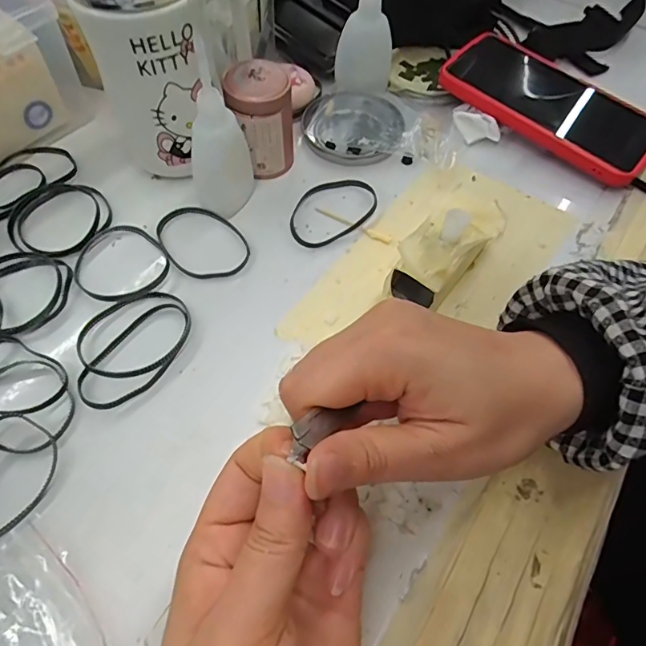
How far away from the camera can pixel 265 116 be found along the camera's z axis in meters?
0.312

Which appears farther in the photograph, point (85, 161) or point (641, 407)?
point (85, 161)

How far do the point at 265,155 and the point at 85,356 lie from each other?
0.178 metres

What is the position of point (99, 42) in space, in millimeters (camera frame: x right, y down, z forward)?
(-125, -158, 270)

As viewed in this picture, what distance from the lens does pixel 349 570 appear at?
0.173 m

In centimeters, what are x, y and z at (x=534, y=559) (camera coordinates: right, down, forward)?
(10.0, 11.2, 22.7)

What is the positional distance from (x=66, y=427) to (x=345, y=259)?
0.190 m

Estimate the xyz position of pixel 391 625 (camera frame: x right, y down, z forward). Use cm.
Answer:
(3.1, 13.5, 21.4)

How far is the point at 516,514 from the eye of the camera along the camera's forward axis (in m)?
0.238

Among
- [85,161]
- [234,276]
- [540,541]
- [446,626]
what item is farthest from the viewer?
[85,161]

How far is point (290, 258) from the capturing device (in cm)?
31.7

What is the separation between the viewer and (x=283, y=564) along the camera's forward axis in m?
0.149

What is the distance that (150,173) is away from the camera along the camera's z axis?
1.150ft

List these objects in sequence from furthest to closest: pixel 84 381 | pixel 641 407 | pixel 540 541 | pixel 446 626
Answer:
pixel 84 381 > pixel 540 541 > pixel 446 626 > pixel 641 407

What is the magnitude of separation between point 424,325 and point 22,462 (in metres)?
0.213

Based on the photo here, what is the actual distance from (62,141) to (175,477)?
0.273 metres

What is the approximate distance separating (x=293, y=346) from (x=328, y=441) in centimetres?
12.7

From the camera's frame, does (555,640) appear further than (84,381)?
No

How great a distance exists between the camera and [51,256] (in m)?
0.306

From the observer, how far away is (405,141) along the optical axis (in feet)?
1.178

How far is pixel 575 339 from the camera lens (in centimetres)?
21.7

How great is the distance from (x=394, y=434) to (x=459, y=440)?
0.078 ft
